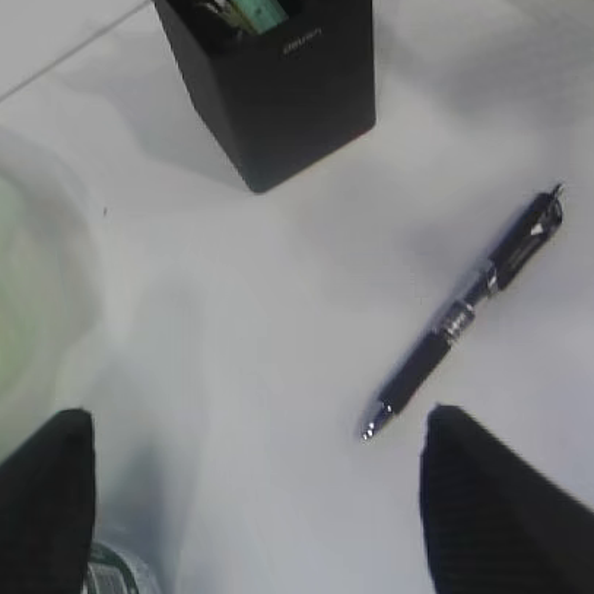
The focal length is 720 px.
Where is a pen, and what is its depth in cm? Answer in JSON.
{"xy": [531, 231], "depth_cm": 32.2}
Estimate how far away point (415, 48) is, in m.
0.39
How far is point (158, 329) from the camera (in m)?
0.35
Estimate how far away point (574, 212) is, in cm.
33.4
